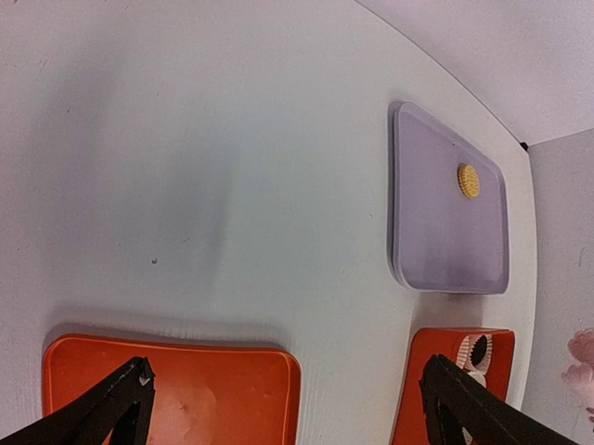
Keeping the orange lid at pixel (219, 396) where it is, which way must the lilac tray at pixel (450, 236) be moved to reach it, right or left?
left
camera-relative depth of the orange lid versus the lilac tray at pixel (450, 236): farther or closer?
closer
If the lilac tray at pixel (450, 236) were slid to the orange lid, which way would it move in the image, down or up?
down
